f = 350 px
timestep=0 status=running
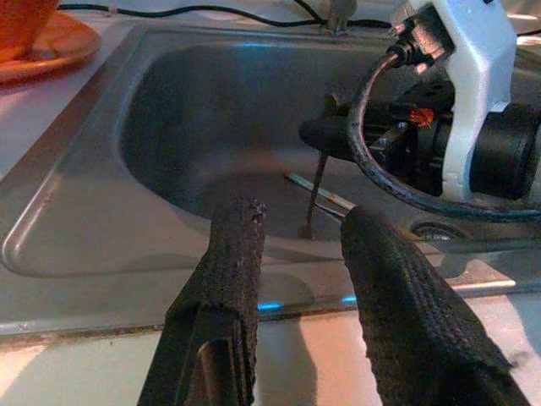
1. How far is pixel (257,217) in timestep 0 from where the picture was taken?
9.9 centimetres
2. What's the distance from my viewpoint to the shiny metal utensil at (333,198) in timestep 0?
47.3 centimetres
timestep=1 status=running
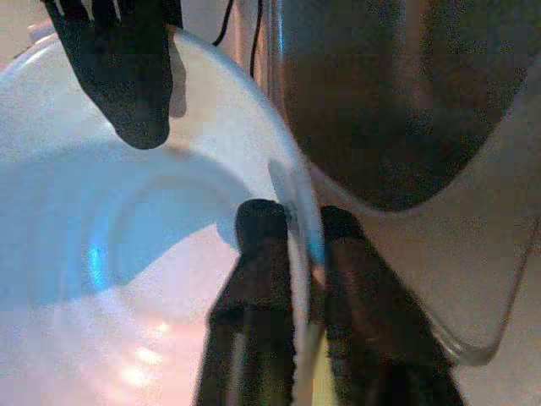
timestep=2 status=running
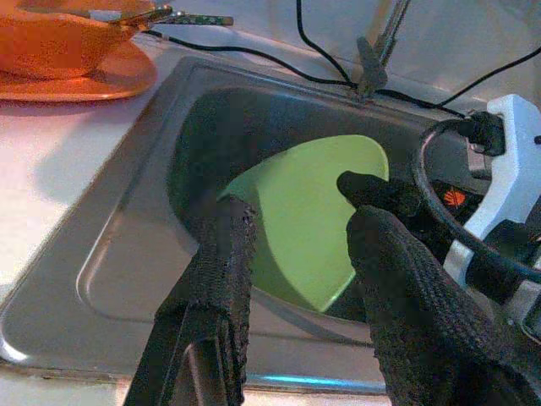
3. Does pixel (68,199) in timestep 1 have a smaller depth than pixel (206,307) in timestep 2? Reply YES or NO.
NO
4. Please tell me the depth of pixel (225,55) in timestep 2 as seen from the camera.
48.3 centimetres
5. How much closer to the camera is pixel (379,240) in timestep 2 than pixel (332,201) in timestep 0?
38.4 centimetres
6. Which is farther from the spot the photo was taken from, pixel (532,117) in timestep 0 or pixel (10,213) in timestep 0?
pixel (532,117) in timestep 0
